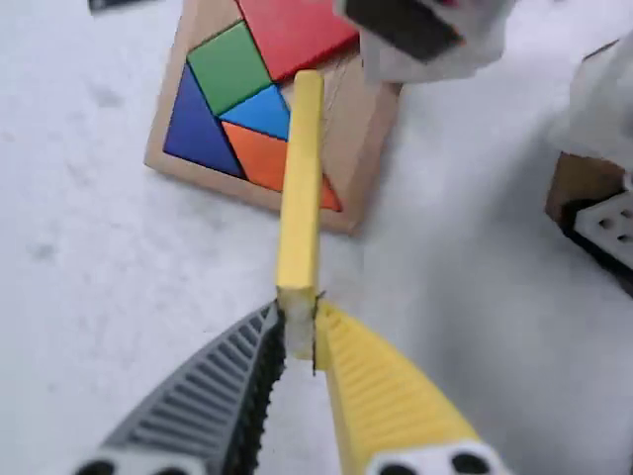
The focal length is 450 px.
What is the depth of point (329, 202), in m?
0.226
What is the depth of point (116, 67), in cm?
25.4
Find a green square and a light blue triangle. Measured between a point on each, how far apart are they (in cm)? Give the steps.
Green square: at (228, 66), depth ≈ 23.4 cm
Light blue triangle: at (259, 112), depth ≈ 23.2 cm
Gap across the image ≈ 2.9 cm
Depth gap = 23.4 - 23.2 = 0.2 cm
Total distance = √(gap across the image² + depth gap²) = √(2.9² + 0.2²) = 2.9 cm
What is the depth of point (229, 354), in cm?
10.3
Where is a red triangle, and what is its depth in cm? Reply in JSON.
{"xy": [293, 30], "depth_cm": 22.1}
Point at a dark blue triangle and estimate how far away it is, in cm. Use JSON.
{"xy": [196, 128], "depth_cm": 24.0}
